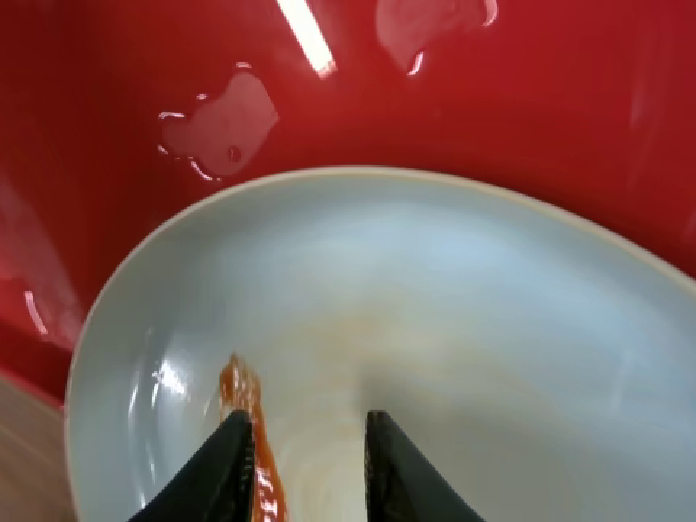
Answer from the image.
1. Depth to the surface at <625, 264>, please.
3.7 inches
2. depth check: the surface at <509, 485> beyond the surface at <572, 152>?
yes
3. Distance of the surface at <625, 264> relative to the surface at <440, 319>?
1.5 inches
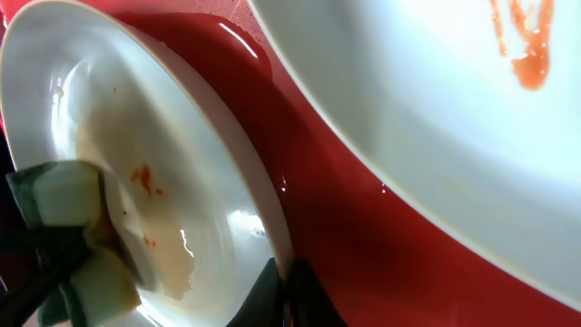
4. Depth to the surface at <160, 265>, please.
5.8 inches
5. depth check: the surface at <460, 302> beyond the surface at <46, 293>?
no
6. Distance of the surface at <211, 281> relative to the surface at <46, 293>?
3.1 inches
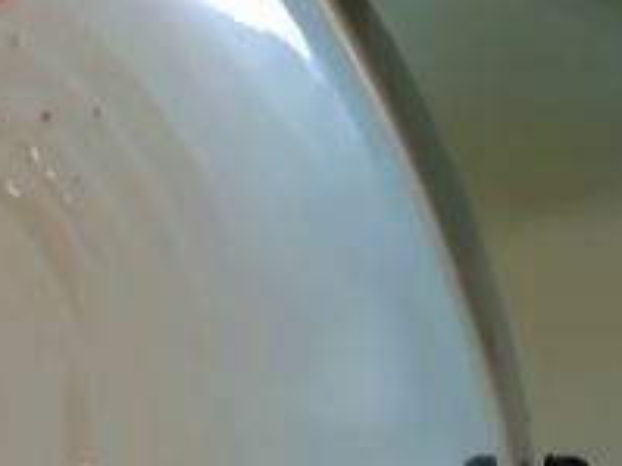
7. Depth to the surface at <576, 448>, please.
8.8 inches
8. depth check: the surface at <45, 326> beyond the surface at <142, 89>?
yes
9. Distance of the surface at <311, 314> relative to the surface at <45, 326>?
1.6 inches
